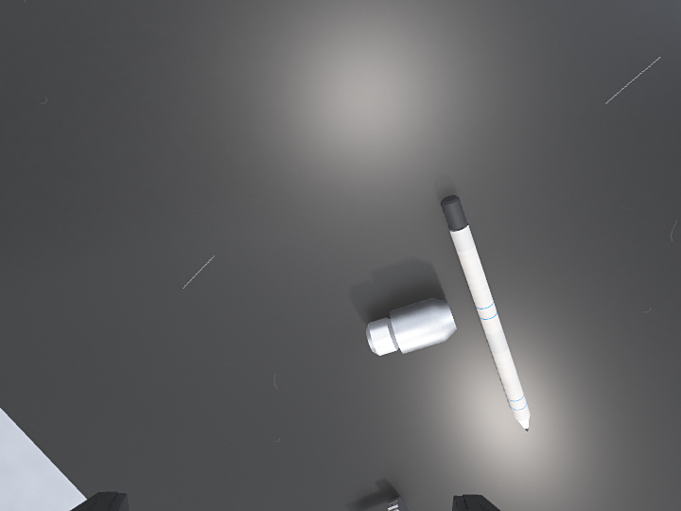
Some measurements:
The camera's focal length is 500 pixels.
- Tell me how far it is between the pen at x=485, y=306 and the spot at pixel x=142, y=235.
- 0.17 metres
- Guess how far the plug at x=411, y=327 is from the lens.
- 0.23 metres
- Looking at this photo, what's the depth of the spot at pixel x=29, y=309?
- 0.26 metres
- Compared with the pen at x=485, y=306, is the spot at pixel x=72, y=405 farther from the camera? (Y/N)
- Y
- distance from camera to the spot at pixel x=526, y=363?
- 0.27 metres
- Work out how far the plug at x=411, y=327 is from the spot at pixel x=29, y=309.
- 0.20 metres
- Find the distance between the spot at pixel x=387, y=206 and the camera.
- 0.23 metres
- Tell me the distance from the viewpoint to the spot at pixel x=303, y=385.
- 0.28 metres
